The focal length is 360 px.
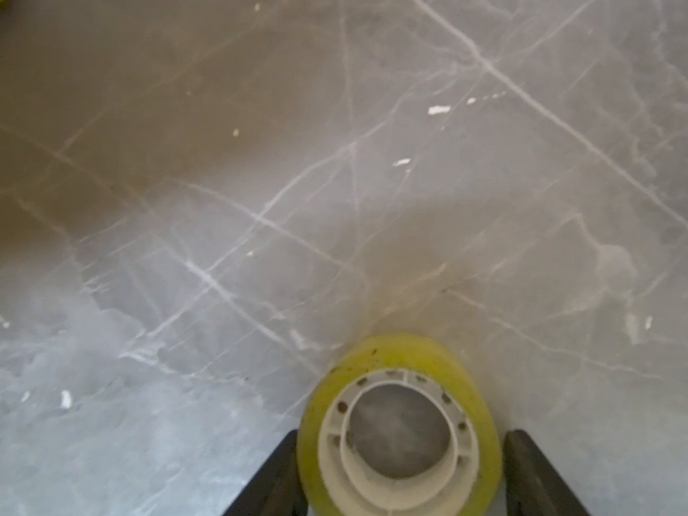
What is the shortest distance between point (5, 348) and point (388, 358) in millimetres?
108

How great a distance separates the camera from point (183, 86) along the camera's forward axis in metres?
0.109

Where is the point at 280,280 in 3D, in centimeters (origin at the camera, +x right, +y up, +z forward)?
(-1.6, -0.6, 10.4)

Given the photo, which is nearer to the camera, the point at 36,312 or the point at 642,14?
the point at 642,14

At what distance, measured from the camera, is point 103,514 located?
0.368 ft

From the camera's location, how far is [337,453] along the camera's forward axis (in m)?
0.088

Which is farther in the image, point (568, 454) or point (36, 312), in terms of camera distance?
point (36, 312)

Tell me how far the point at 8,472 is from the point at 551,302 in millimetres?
155

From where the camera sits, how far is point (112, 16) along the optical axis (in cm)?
11.3

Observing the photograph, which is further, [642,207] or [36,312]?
[36,312]

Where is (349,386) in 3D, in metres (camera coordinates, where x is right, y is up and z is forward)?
(0.002, -0.028, 0.085)

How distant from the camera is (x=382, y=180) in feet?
0.327

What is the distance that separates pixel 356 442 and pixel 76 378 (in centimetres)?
7.9

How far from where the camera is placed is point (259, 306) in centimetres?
10.5

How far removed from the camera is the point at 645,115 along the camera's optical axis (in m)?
0.087

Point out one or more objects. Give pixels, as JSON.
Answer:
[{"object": "glossy yellow-green tape ring", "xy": [411, 359]}]

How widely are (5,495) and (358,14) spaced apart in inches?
6.20

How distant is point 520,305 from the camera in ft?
0.305
